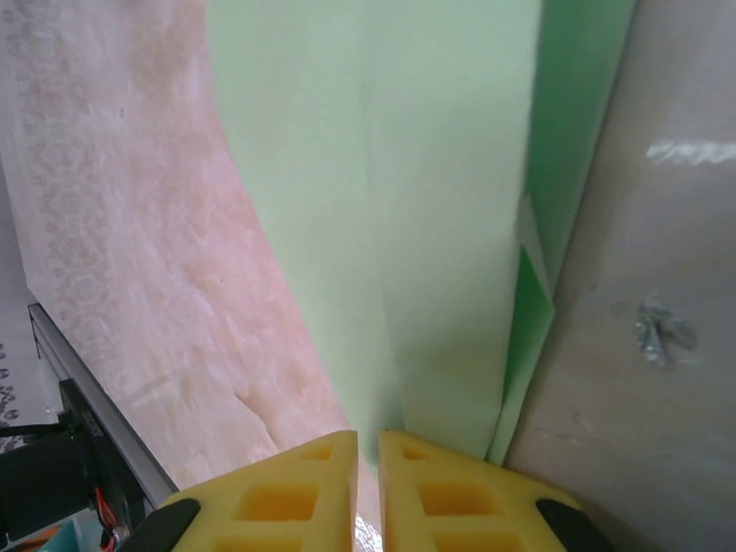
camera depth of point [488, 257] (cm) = 7
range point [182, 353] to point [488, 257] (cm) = 15
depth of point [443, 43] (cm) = 6
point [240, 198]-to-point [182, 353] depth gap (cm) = 6
